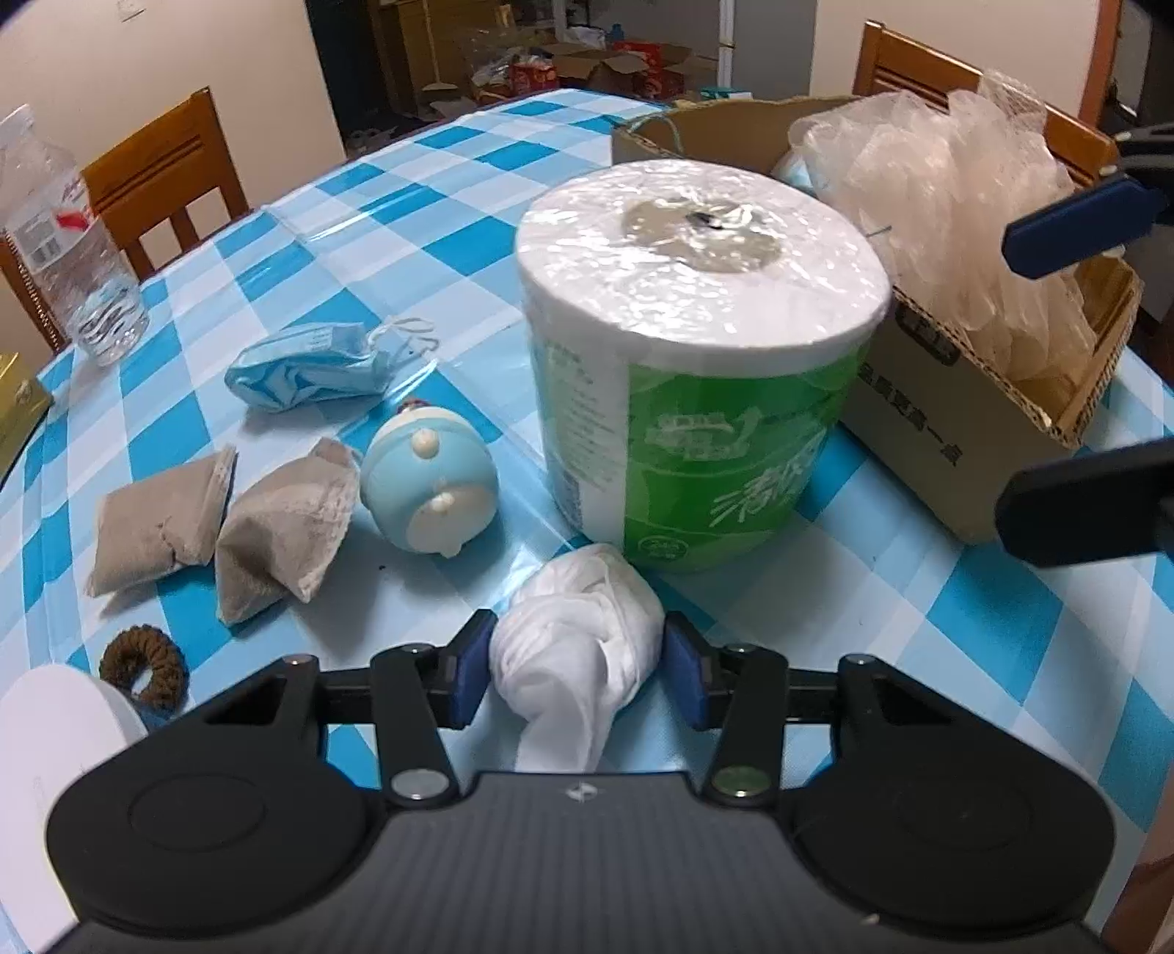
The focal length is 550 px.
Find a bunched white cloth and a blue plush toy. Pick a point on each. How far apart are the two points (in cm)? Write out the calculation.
Bunched white cloth: pixel (580, 646), depth: about 11.7 cm
Blue plush toy: pixel (430, 489), depth: about 15.6 cm
Gap in the image plane: about 5.6 cm
Depth gap = 15.6 - 11.7 = 3.9 cm
Distance = sqrt(gap in the image plane^2 + depth gap^2) = sqrt(5.6^2 + 3.9^2) = 6.8 cm
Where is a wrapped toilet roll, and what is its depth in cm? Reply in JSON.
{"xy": [698, 368], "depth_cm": 10.4}
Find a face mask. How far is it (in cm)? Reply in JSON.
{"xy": [309, 368], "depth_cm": 21.2}
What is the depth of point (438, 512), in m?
0.159
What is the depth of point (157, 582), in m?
0.183
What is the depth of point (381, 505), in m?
0.159
